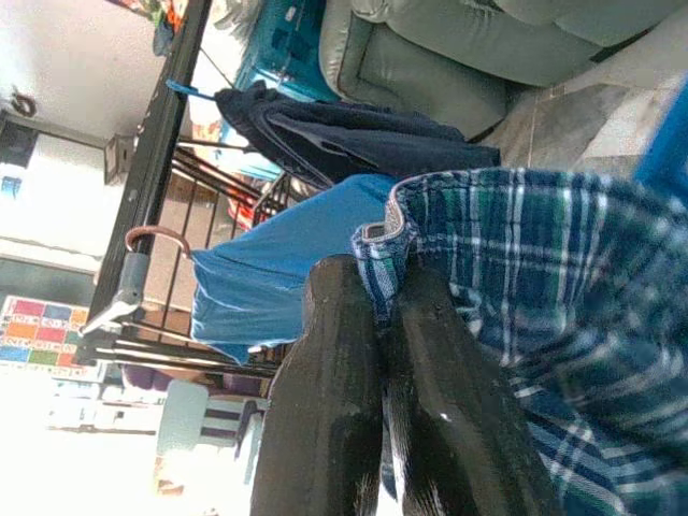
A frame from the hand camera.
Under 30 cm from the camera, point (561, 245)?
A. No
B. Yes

B

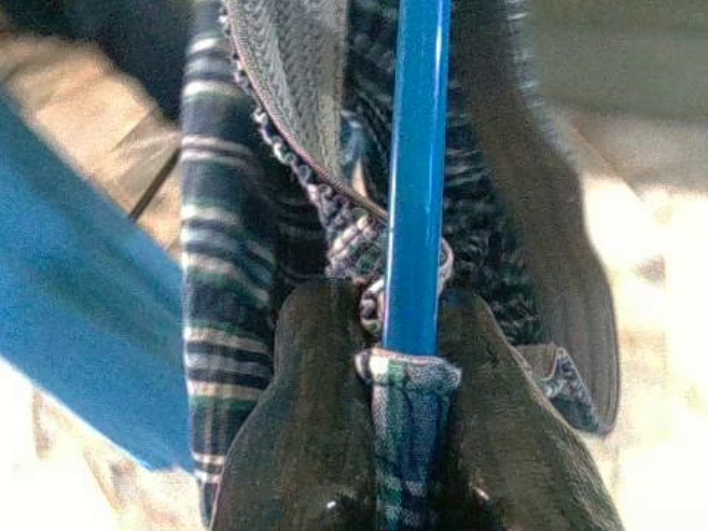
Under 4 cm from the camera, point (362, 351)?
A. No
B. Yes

A

